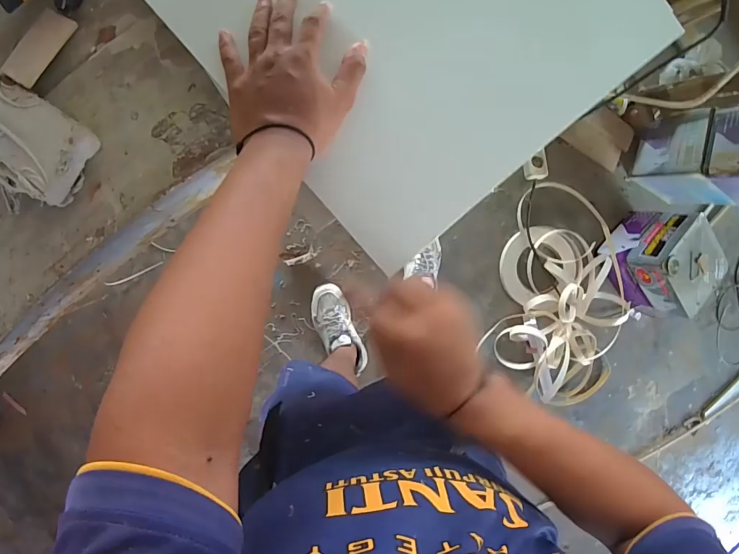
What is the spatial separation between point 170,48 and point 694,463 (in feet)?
7.843

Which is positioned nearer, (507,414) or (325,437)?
(507,414)

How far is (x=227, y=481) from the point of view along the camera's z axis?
19.1cm

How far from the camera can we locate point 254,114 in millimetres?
326

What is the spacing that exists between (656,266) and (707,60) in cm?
99.3

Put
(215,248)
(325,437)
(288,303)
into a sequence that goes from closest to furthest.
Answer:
1. (215,248)
2. (325,437)
3. (288,303)

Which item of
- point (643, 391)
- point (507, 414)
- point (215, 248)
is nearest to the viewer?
point (215, 248)

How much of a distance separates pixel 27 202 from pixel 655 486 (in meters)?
0.681

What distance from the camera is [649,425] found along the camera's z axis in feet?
4.883

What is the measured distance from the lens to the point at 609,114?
4.211ft

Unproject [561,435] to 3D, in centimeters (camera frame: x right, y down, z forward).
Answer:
(15.2, 12.6, 31.9)

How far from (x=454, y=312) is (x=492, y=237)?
1030 millimetres

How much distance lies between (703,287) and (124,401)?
1.377m

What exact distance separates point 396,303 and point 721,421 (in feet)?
6.989

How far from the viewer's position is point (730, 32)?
4.210 ft

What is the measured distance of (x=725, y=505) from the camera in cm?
169.2

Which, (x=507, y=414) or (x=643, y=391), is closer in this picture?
(x=507, y=414)

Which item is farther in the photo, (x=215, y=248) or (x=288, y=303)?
(x=288, y=303)

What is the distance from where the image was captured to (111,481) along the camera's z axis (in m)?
0.143

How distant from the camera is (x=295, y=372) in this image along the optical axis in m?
0.768

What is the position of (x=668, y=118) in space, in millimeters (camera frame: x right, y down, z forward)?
(996, -563, 1210)

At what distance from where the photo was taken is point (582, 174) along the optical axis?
4.401 ft

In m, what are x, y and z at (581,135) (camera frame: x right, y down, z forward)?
(0.679, -0.476, 1.298)
